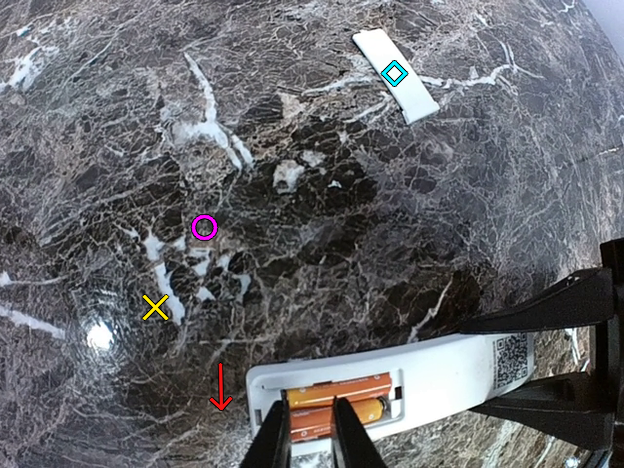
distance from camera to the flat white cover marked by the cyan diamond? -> 171 mm
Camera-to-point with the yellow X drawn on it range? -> 127 mm
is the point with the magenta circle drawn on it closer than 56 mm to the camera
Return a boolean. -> False
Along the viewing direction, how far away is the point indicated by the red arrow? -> 127 mm
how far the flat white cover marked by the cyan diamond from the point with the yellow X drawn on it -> 172 mm
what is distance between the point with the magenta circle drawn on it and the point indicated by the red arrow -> 78 mm
